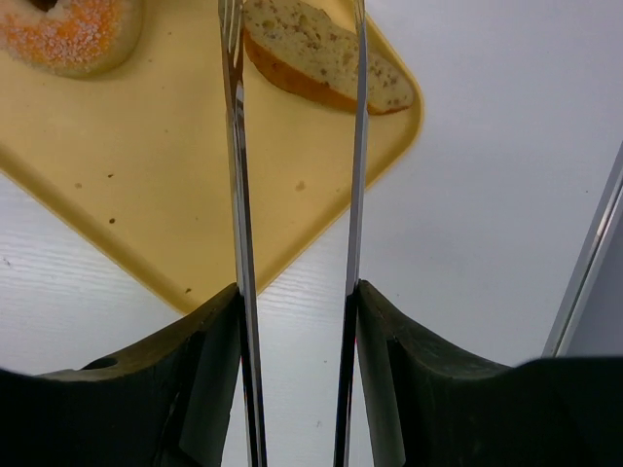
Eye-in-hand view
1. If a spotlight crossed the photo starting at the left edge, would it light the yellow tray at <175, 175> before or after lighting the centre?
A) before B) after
A)
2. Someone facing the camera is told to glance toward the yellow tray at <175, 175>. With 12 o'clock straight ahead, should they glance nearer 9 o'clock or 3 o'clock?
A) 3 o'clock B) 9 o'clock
A)
